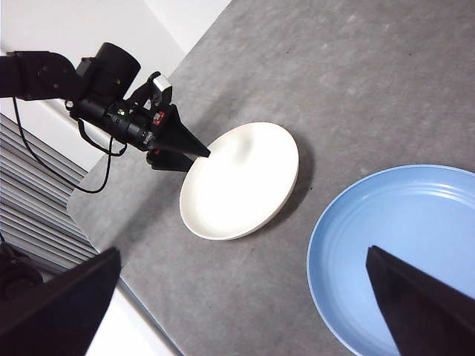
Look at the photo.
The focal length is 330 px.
1. If an object at the centre and the blue plate located at 411,211 were listed from left to right, would the blue plate located at 411,211 be listed before or after the centre object?
After.
2. Suppose the blue plate located at 411,211 gets nudged to the left in the picture; would it end up more centred?
Yes.
